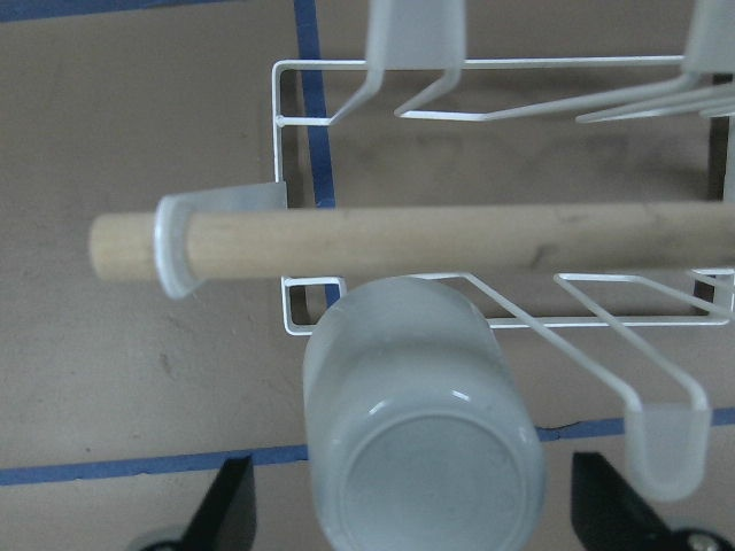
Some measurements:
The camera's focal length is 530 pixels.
**Question:** What's the z-distance of the wooden dowel near [459, 235] from the camera?
**Answer:** 99 mm

**Question:** Can you estimate how far the wooden dowel near [459, 235] is from the spot at [356, 162]?
**Answer:** 175 mm

**Question:** Between the spot at [144, 456] and the spot at [648, 304], what's the distance?
**Answer:** 284 mm

**Question:** Could you estimate how far the spot at [162, 323] is from the camera?
**Answer:** 280 mm

**Question:** Camera distance of the spot at [356, 162]?
**Answer:** 266 mm

